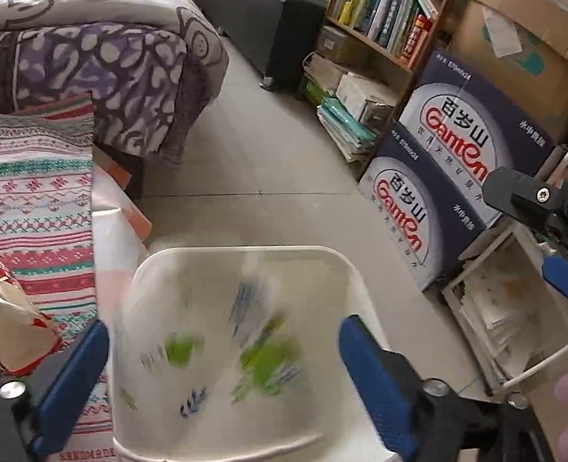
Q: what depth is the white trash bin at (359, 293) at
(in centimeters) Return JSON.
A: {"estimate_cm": 33.0}
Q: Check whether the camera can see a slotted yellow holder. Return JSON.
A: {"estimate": false}
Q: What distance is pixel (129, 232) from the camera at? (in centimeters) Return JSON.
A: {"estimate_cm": 28.4}
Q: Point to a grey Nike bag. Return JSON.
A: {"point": null}
